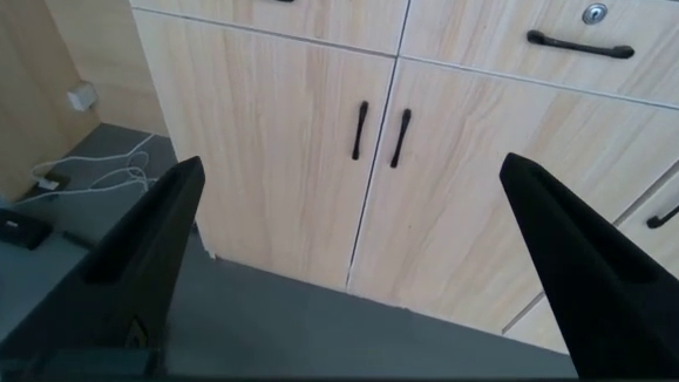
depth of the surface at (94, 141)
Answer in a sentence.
The surface at (94, 141) is at a depth of 1.54 metres.
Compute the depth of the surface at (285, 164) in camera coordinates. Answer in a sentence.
Judging by eye, the surface at (285, 164) is 0.79 metres from the camera.
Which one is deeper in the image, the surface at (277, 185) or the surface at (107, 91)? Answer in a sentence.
Between the surface at (107, 91) and the surface at (277, 185), the greater distance from the camera belongs to the surface at (107, 91).
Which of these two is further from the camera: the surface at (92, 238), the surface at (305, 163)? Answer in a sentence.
Between the surface at (92, 238) and the surface at (305, 163), the one lying at greater depth is the surface at (92, 238).
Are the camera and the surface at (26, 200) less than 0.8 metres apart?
No.
